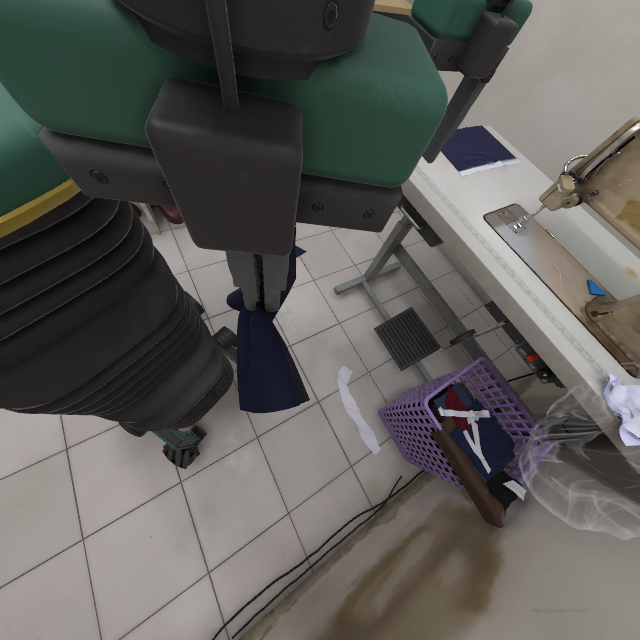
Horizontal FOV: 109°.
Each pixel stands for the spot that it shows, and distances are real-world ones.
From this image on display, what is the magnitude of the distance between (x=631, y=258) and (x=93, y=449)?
1.875 metres

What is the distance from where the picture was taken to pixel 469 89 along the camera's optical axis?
0.281m

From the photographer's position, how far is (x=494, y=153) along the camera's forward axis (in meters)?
0.759

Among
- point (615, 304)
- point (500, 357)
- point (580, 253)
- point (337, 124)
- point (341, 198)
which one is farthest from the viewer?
point (500, 357)

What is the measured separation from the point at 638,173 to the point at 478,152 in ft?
1.415

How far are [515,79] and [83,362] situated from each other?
1.792m

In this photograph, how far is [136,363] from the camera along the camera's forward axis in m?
0.382

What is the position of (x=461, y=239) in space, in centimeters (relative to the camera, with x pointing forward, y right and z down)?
(55.1, 34.2, -19.5)

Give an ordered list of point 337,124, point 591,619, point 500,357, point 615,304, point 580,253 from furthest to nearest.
point 500,357, point 580,253, point 615,304, point 591,619, point 337,124

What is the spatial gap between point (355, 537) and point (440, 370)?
33.75 inches

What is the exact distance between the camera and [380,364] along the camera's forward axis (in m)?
1.201

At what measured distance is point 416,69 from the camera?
59mm

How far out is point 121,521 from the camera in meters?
0.782

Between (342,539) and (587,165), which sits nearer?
(587,165)

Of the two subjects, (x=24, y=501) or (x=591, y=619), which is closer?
(x=591, y=619)

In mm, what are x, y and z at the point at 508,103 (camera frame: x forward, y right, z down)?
(1062, 879, -1009)

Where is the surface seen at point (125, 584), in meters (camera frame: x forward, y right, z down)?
(0.727, -0.621, 0.844)

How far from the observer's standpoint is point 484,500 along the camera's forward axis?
2.007 feet

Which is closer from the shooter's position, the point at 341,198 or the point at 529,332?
the point at 341,198

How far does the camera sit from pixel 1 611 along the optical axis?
0.661 meters

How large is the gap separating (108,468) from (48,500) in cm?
17.2

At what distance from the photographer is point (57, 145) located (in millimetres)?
64

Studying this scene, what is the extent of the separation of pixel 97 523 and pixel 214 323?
0.790 m
